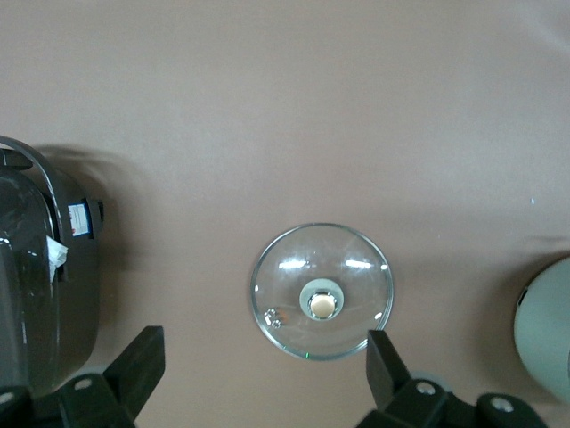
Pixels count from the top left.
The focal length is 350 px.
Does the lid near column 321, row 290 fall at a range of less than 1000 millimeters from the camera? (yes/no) yes
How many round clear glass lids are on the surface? One
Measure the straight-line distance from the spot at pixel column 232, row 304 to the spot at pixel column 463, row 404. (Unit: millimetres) approximately 519 millimeters
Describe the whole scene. A round transparent lid with a knob in its middle lies on a plain beige surface. A dark, glossy appliance-like object with a curved handle is partly visible on the left, and a pale green rounded object is cut off at the right. Two black gripper fingers reach in from the bottom edge.
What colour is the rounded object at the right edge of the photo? Pale green
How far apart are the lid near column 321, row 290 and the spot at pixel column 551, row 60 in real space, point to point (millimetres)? approximately 512 millimeters
